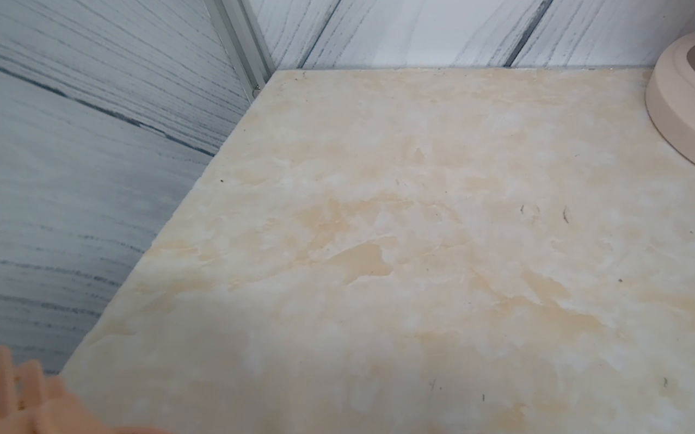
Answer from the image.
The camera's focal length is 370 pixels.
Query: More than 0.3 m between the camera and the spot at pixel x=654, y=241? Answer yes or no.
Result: no
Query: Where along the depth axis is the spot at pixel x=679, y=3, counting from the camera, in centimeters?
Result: 28.1 cm from the camera.
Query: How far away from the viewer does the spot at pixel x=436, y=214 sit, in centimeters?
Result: That's 22.9 cm.
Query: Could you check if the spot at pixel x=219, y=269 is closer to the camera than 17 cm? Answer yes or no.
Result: no
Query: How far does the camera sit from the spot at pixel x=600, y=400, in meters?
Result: Maybe 0.139 m.
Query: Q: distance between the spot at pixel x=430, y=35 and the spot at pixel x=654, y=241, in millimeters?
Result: Close to 277 mm.
